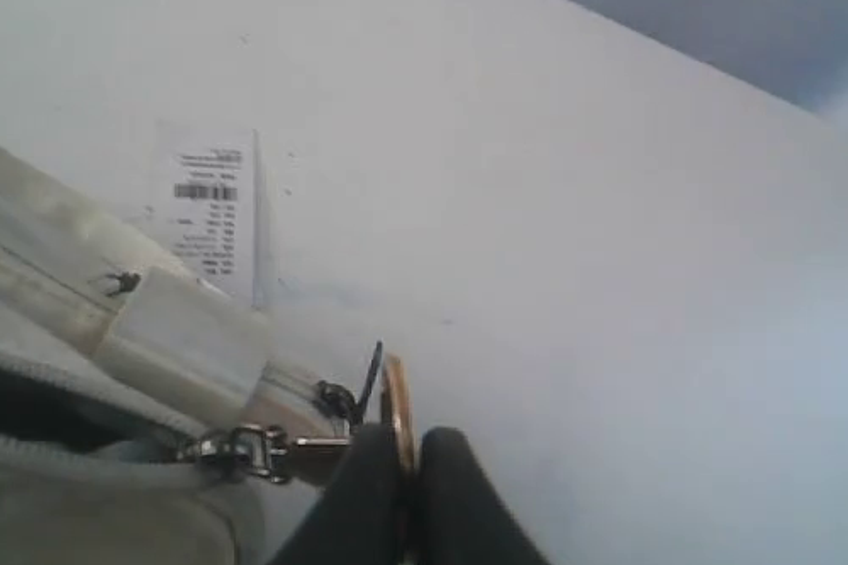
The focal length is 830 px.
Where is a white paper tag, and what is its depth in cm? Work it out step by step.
Pixel: (200, 212)
Opposite edges: (148, 212), (255, 216)
Size in the image = √((255 − 148)² + (216 − 212)²) = 107 px
True size ≈ 5.1 cm
Distance = focal length × true size / size in the image = 830 × 5.1 / 107 = 39.6 cm
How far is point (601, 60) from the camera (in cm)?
53.5
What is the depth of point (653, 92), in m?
0.54
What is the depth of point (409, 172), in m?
0.46
